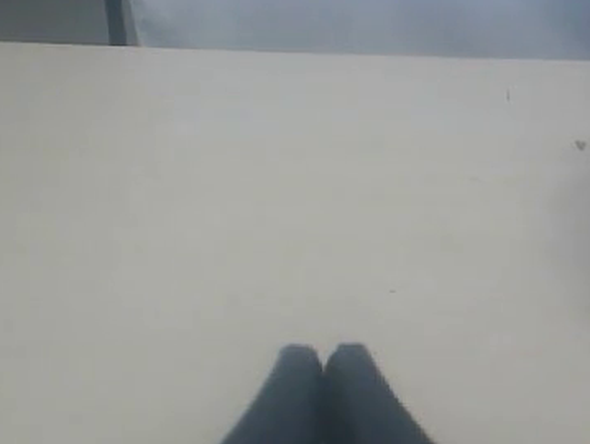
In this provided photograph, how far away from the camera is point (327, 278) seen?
438 mm

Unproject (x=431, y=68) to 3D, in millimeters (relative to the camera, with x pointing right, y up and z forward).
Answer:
(116, 131, 682)

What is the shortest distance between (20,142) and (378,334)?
29.2 cm

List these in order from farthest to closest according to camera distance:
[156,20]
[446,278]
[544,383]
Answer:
1. [156,20]
2. [446,278]
3. [544,383]

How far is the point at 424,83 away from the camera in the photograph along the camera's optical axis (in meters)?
0.656

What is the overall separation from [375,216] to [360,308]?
8.8cm

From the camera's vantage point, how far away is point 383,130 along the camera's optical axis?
1.916 feet

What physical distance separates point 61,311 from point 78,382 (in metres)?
0.051

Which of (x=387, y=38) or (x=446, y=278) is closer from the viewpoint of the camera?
(x=446, y=278)

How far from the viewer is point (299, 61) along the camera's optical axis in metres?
0.685

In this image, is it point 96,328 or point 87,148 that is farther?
point 87,148

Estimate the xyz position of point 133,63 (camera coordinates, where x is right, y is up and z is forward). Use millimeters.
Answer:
(-132, 130, 668)

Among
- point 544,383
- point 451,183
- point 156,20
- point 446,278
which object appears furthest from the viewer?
point 156,20

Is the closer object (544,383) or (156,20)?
(544,383)

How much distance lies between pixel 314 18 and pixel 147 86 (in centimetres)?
38.1

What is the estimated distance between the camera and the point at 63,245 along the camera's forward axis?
0.455m

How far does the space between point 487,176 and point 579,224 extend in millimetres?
71

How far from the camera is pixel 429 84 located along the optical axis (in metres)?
0.656

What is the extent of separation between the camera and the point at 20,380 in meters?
0.370

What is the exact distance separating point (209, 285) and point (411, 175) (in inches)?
6.77

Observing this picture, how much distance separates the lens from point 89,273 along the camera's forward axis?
0.435 metres

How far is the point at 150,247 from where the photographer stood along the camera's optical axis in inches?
17.94

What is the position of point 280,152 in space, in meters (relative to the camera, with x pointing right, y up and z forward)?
(-0.010, 0.048, 0.553)
